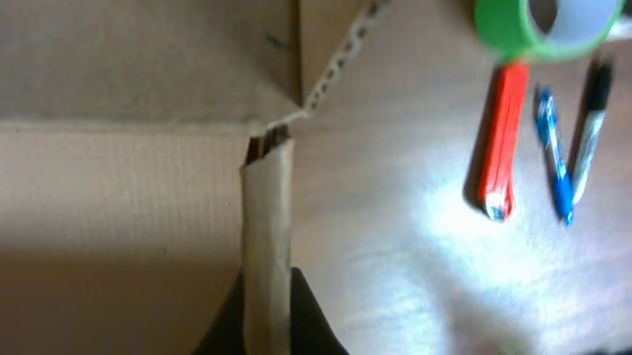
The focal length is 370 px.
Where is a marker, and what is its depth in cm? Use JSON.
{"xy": [601, 80], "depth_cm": 34.6}
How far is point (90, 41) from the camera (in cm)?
12.7
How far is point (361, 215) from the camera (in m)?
0.34
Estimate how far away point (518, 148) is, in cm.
35.4
